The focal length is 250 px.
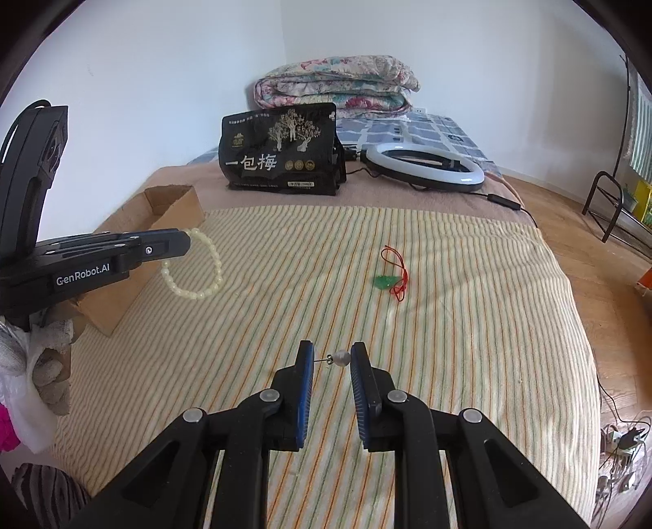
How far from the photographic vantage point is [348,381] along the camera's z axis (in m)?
0.185

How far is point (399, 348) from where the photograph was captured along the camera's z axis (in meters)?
0.199

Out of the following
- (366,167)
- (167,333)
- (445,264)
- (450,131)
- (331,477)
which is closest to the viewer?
(331,477)

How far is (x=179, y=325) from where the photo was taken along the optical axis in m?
0.227

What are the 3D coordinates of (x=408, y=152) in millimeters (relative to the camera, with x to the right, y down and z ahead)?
(193, -313, 520)

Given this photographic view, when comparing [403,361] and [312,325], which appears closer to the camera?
[403,361]

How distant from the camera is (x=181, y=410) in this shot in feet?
0.552

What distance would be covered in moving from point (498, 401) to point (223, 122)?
0.576 meters

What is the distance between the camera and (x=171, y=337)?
0.218m

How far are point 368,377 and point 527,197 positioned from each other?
63.65 inches

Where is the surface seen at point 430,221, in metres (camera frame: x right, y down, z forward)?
(0.140, -0.085, 0.316)

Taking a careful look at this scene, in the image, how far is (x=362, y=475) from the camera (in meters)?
0.133

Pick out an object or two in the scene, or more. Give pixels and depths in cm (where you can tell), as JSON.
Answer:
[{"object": "bead bracelet", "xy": [196, 264]}, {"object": "pearl earring", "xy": [341, 358], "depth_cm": 12.3}]

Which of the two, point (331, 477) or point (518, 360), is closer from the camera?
point (331, 477)

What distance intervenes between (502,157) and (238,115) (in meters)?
1.636

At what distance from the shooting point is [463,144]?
2.279 ft

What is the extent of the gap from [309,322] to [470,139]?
986 mm

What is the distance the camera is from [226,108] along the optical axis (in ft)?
2.712
